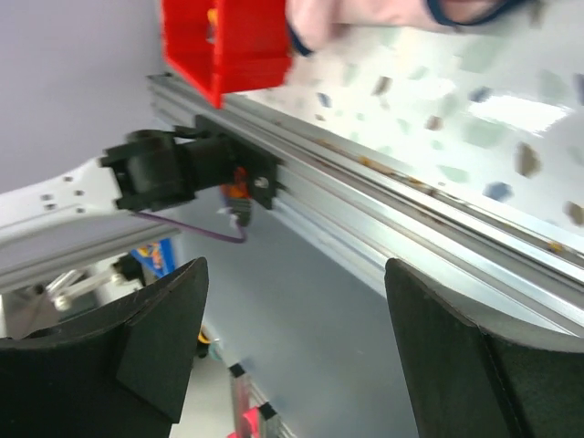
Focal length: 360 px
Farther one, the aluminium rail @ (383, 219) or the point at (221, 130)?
In terms of distance to the camera, between the aluminium rail @ (383, 219) and the point at (221, 130) the larger belongs to the point at (221, 130).
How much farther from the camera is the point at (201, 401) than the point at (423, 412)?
The point at (201, 401) is farther from the camera than the point at (423, 412) by 201.8 centimetres.
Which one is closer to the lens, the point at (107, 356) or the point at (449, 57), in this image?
Between the point at (107, 356) and the point at (449, 57), the one more in the foreground is the point at (107, 356).
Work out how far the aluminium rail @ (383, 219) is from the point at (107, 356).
The direct distance between the aluminium rail @ (383, 219) and the point at (107, 356) works out to 26.3 centimetres.
